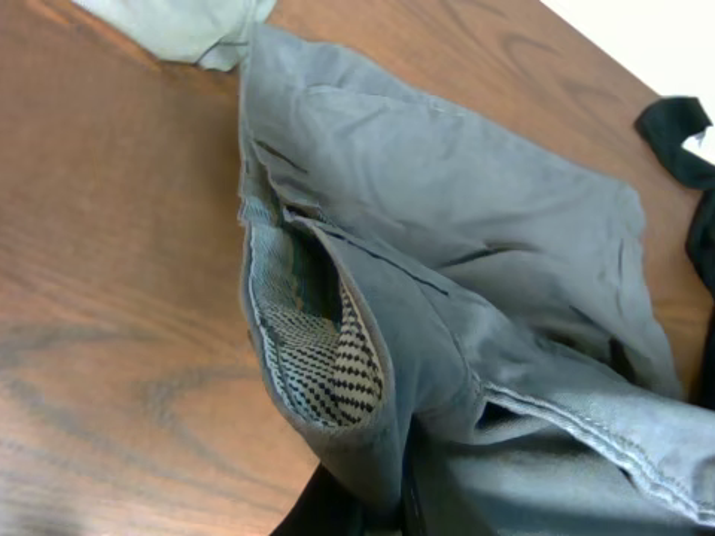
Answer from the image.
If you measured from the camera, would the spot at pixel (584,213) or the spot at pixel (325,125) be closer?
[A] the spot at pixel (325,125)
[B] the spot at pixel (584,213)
A
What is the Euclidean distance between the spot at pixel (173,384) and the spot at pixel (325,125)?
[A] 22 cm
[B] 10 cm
A
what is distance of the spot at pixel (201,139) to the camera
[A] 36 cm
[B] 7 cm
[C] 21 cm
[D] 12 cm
A
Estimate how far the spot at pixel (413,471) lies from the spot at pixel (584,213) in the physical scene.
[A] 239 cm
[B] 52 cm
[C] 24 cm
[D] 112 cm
B
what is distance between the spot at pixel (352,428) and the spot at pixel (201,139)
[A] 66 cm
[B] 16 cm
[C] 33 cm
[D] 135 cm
C
